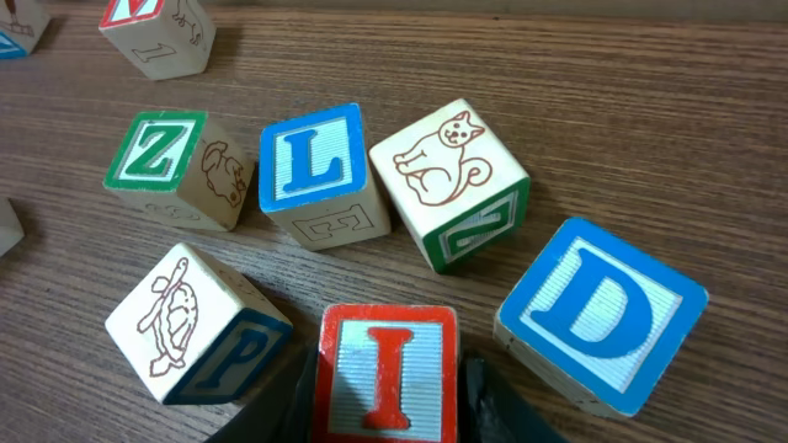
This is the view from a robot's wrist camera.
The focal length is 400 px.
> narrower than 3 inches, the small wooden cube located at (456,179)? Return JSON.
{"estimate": true}
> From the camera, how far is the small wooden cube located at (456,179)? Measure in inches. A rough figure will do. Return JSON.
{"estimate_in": 4}
